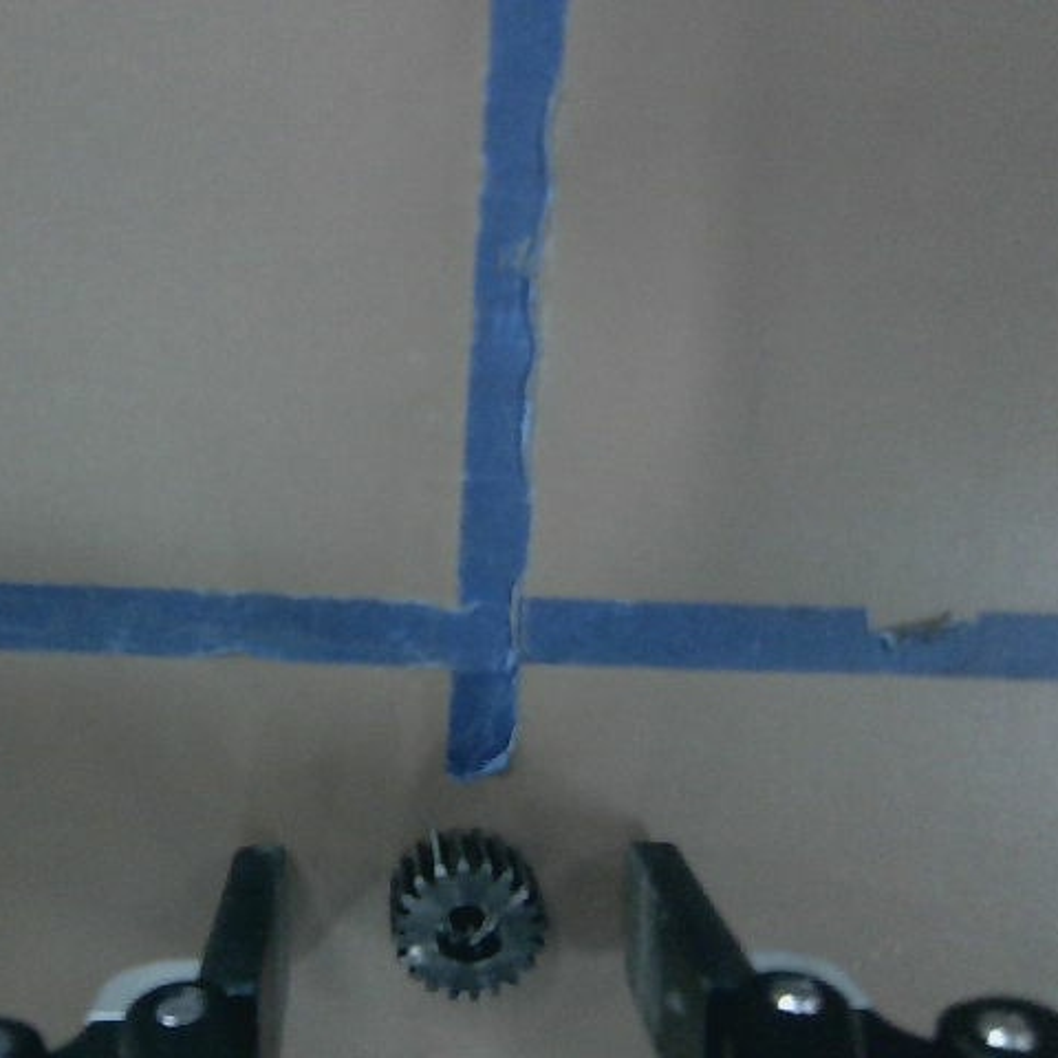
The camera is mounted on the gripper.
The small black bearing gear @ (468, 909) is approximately 24 mm in width.
